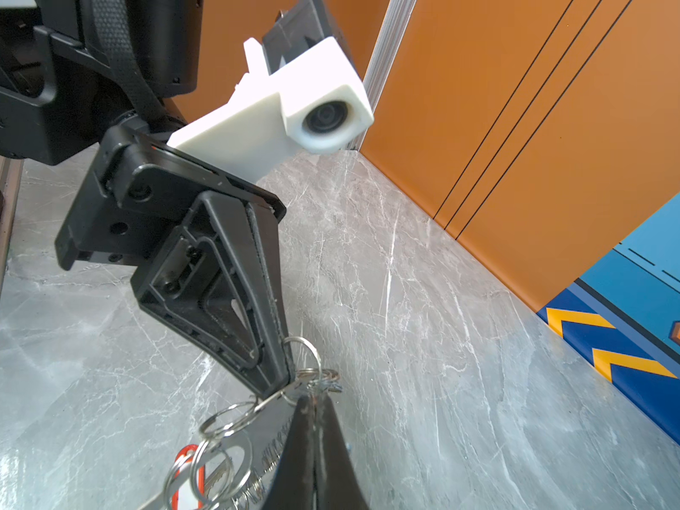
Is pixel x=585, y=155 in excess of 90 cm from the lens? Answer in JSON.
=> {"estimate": false}
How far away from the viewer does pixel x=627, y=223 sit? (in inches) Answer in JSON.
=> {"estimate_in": 18.9}
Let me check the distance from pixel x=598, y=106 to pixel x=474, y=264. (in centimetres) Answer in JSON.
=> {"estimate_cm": 29.8}
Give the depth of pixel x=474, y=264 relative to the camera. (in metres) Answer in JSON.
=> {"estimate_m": 0.604}
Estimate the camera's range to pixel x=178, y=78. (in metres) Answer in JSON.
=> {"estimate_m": 0.154}
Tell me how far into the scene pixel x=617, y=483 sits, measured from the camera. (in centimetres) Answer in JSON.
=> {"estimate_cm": 36.8}
